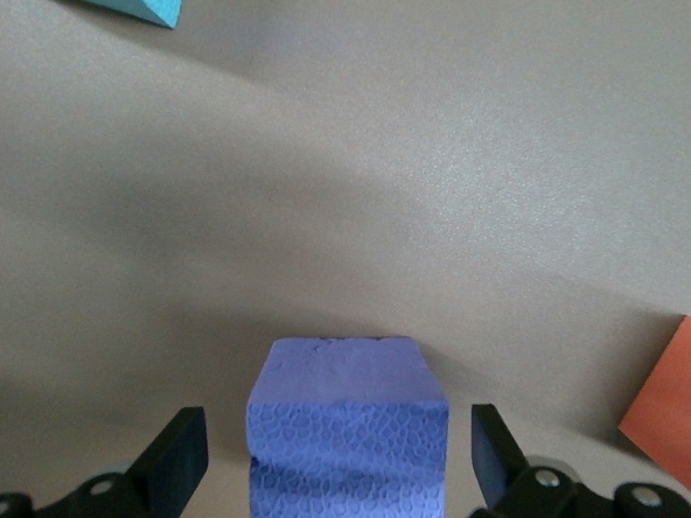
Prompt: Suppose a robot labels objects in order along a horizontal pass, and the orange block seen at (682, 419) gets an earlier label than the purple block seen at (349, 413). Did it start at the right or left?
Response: right

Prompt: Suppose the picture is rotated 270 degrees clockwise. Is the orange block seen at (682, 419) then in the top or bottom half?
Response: top

